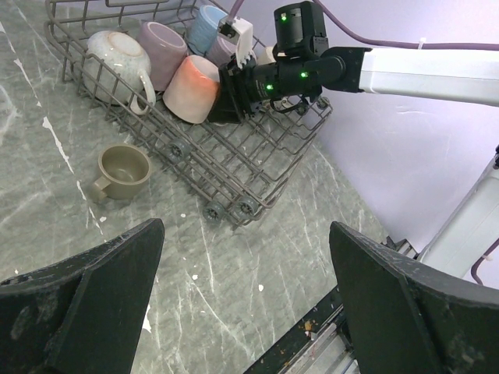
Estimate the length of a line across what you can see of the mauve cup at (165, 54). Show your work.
Physical size ≈ 9.7 cm
Opposite edges: (154, 21), (173, 75)
Size in the image = √((173 - 154)² + (75 - 21)²) = 57 px
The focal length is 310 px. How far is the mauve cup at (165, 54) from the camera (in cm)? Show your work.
Depth = focal length · physical size / size in the image = 310 · 9.7 / 57 = 52.8 cm
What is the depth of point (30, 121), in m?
0.411
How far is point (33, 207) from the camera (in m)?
0.354
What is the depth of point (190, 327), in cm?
37.4
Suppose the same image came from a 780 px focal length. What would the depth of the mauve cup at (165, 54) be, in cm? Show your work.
Depth = focal length · physical size / size in the image = 780 · 9.7 / 57 = 132.7 cm
